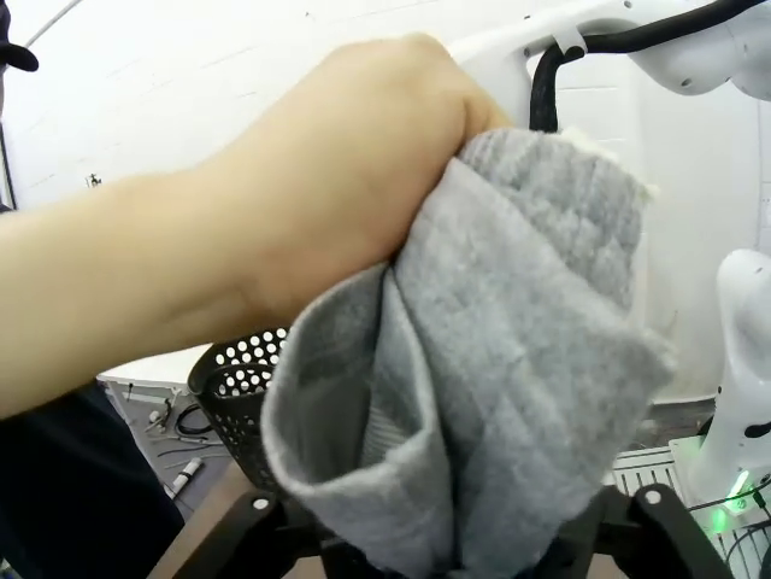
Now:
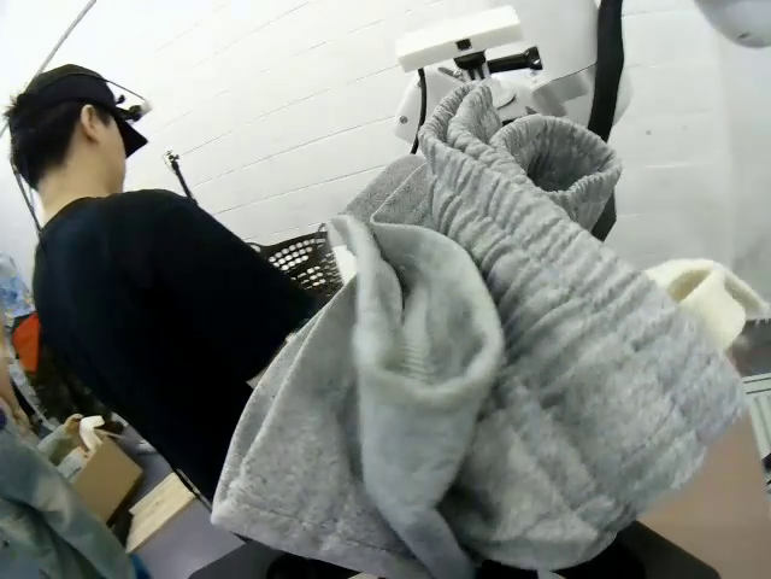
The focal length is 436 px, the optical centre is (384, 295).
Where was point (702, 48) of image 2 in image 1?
[624, 128]
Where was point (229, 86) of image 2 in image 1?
[162, 122]
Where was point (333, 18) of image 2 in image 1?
[267, 70]
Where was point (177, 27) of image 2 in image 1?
[127, 55]
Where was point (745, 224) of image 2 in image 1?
[655, 307]
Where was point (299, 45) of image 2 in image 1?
[231, 92]
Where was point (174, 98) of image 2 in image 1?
[111, 126]
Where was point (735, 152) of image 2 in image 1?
[649, 234]
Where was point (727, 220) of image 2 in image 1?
[636, 302]
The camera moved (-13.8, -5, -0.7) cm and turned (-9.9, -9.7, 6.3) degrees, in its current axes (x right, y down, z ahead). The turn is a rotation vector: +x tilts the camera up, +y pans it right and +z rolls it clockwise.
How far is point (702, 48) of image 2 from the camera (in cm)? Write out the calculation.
Same point in image 1: (624, 128)
Lens distortion: too large to triangulate
Depth by eye ≈ 113.0 cm
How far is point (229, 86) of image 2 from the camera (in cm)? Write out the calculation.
Same point in image 1: (162, 122)
Lens distortion: too large to triangulate
Depth by eye ≈ 185.8 cm
